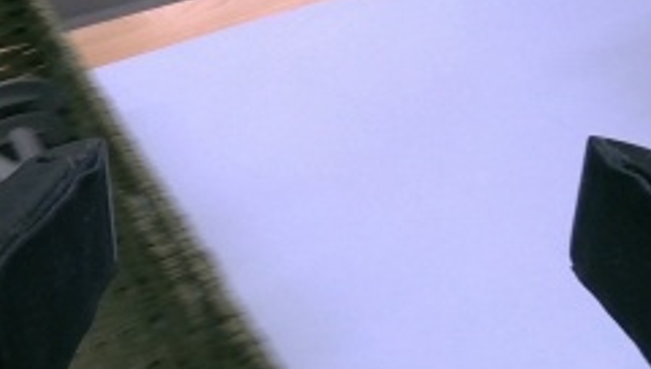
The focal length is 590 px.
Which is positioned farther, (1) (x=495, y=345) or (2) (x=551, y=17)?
(2) (x=551, y=17)

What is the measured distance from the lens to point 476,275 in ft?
1.079

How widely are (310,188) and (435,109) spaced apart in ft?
0.406

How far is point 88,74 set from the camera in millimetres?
229

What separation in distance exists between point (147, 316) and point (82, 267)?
0.698ft

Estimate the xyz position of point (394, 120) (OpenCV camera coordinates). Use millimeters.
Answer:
(48, -45, 417)

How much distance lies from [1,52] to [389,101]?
258 millimetres

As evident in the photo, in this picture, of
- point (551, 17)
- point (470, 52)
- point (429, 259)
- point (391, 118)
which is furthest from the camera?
point (551, 17)

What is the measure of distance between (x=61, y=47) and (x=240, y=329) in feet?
0.528

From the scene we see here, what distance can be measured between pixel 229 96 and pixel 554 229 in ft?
0.758

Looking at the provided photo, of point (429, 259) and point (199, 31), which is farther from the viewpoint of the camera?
point (199, 31)

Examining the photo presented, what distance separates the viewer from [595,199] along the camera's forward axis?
0.095 meters

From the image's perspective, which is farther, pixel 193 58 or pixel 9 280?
pixel 193 58

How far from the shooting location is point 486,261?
1.100ft

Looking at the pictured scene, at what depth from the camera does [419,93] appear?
0.442m

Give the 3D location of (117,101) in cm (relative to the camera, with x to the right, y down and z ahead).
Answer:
(-14.7, -5.9, 40.5)

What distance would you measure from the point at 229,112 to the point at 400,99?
0.125 metres

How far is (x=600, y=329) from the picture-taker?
1.024 ft

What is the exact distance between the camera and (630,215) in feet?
0.288

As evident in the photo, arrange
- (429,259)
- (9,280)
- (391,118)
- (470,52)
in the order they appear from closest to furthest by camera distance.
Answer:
(9,280), (429,259), (391,118), (470,52)

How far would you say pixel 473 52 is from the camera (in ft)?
1.603

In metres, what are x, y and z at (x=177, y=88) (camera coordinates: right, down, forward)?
(-0.109, -0.071, 0.422)

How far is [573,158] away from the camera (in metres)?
0.404
